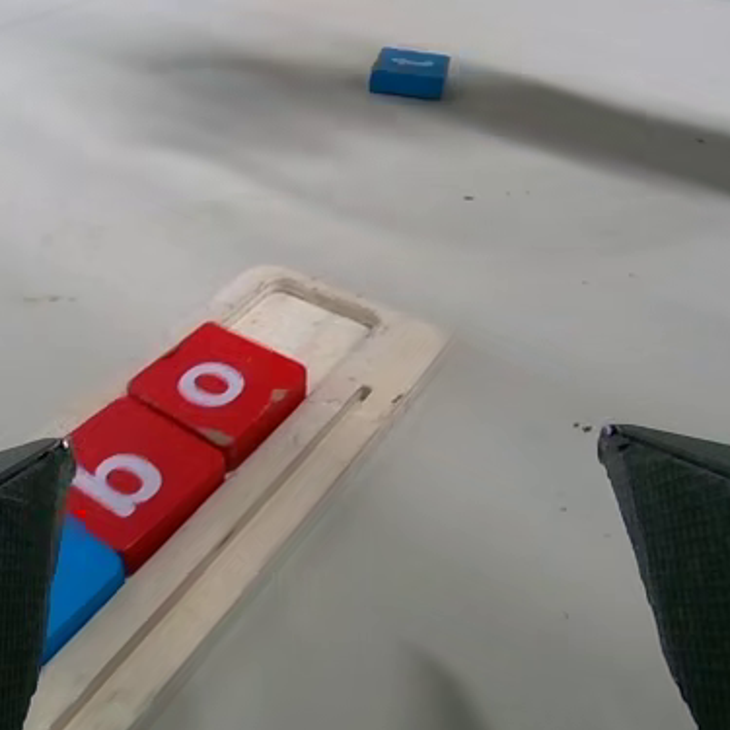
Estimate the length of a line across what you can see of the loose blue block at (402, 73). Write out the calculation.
Actual size ≈ 3.2 cm
Edges: (372, 69), (447, 79)
Size in the image = √((447 - 372)² + (79 - 69)²) = 76 px
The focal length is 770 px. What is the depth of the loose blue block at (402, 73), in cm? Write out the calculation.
Distance from the camera = focal length · actual size / size in the image = 770 · 3.2 / 76 = 32.4 cm
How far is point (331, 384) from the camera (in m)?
0.192
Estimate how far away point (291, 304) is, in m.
0.216
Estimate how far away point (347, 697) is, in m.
0.134
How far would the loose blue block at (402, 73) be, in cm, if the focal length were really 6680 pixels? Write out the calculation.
Distance from the camera = focal length · actual size / size in the image = 6680 · 3.2 / 76 = 281.3 cm
